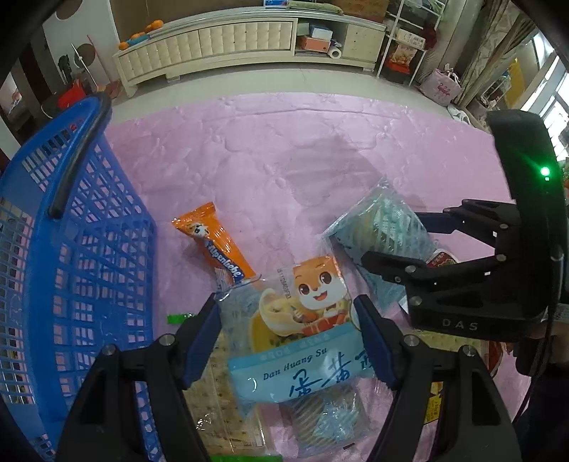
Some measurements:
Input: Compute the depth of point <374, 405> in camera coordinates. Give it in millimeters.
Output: About 135 mm.
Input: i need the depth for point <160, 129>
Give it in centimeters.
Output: About 22.8 cm.
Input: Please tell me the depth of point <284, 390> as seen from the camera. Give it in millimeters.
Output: About 93 mm.
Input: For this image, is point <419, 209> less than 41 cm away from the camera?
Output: Yes.
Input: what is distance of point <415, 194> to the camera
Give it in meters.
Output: About 0.215 m.
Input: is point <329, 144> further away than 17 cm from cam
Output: Yes.
